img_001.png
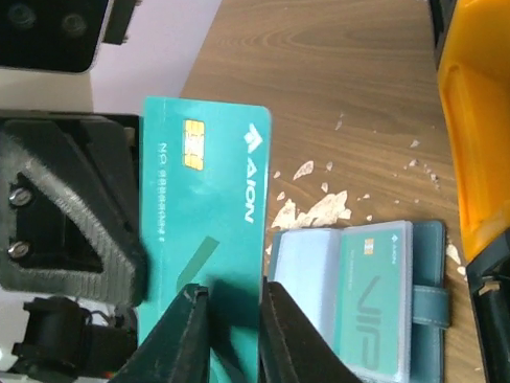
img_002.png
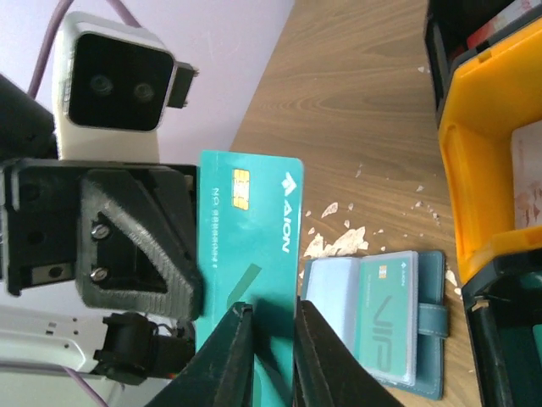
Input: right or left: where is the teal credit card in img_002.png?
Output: Right
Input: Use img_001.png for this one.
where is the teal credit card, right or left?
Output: Right
